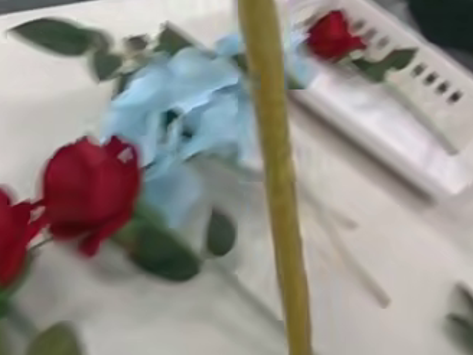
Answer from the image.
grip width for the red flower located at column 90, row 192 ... 6.1 cm
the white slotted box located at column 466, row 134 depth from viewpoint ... 94.2 cm
